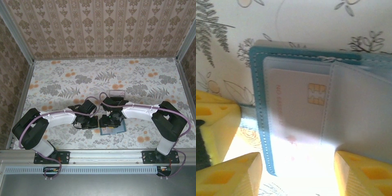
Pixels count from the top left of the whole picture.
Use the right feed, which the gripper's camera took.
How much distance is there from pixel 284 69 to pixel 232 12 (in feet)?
0.14

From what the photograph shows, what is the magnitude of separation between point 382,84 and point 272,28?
2.30 inches

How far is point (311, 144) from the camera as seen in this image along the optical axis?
96 mm

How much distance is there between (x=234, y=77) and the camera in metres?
0.11

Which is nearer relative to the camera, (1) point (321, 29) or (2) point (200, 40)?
(1) point (321, 29)

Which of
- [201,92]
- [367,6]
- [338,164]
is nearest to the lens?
[367,6]

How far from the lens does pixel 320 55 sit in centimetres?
7.3

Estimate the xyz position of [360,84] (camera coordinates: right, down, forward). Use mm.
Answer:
(29, -6, 69)

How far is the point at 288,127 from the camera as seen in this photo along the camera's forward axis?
9.7 cm

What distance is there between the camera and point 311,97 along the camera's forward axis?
8.2 centimetres

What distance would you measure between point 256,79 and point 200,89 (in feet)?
0.20

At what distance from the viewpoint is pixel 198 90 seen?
0.11 meters

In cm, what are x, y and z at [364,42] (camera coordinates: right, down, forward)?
(3.0, -2.4, 6.7)

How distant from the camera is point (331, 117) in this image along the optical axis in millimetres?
82

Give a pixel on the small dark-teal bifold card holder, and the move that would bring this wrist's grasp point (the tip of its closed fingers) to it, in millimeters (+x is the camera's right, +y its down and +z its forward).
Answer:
(258, 102), offset (-25, -33, 6)

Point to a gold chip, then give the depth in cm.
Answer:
(316, 88), 7.8 cm

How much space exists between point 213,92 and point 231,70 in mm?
31

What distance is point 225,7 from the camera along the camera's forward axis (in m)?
0.09

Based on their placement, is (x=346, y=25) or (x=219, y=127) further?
(x=219, y=127)
